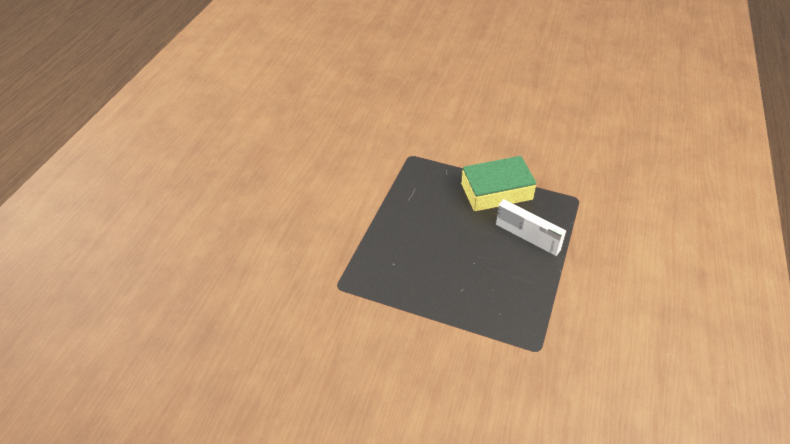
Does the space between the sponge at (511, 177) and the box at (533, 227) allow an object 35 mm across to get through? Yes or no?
No
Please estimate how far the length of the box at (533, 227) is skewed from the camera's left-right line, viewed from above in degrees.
38°
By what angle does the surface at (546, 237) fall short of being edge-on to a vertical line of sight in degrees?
0°
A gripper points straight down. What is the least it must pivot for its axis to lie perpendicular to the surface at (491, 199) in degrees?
89°
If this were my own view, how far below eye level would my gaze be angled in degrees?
49°
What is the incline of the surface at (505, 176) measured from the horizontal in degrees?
0°
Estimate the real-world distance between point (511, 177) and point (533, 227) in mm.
99 mm
